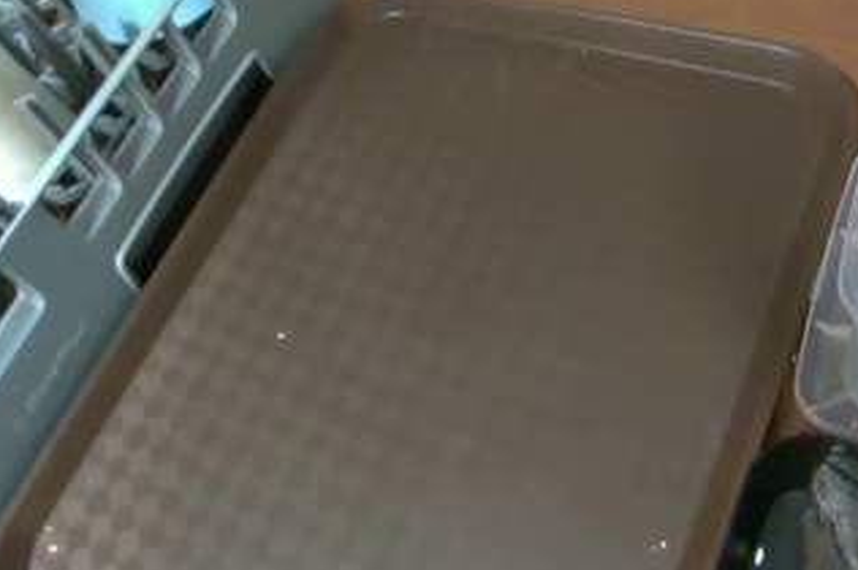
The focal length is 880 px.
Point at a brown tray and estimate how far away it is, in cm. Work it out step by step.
Pixel: (381, 487)
Edge pixels: (160, 268), (741, 484)
Size in the image = √((741 - 160)² + (484 - 268)²) = 620 px
Real size ≈ 29.9 cm
Depth = focal length · real size / size in the image = 880 · 29.9 / 620 = 42.4 cm
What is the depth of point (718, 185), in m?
0.413
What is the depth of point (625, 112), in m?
0.451
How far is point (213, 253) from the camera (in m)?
0.484
